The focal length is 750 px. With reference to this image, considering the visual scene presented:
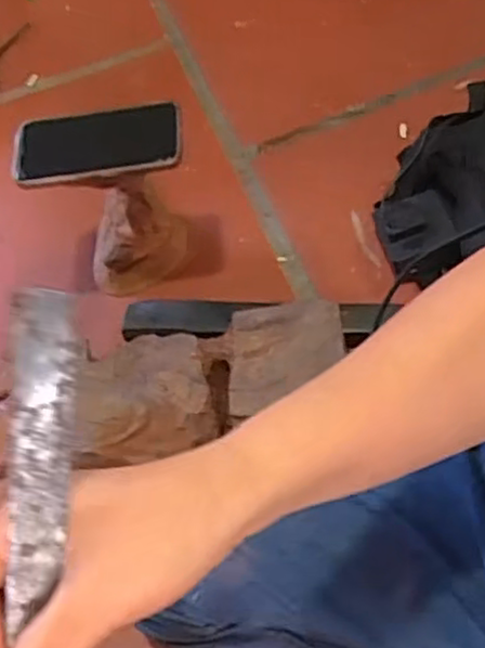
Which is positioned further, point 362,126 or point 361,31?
point 361,31

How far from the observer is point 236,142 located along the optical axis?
89.7cm

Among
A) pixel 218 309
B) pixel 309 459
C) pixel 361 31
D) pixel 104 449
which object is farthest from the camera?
pixel 361 31

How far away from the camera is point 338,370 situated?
1.094 ft

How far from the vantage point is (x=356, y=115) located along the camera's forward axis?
34.46 inches

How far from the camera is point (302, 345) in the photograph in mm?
644

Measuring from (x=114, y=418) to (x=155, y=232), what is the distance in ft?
0.722

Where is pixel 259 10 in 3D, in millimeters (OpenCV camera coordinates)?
(24, -414, 984)

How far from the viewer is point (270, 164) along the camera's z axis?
85.3 centimetres

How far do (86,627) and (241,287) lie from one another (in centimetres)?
56.2

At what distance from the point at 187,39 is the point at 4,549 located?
81.6cm

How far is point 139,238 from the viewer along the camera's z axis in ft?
2.542

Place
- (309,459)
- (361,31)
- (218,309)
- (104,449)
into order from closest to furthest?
1. (309,459)
2. (104,449)
3. (218,309)
4. (361,31)

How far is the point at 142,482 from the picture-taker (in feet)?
0.942

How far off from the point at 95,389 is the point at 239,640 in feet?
0.826

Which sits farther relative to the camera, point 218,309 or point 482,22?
point 482,22

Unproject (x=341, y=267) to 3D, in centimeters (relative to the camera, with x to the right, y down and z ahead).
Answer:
(10.8, -6.2, 79.8)

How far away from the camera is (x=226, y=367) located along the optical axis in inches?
26.30

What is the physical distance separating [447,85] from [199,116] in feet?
0.995

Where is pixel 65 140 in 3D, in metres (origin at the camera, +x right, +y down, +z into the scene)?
(-0.151, -0.159, 0.664)

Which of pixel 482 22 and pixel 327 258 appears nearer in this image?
pixel 327 258

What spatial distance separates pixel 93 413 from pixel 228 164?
0.365m

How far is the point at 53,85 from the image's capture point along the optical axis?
0.979 metres
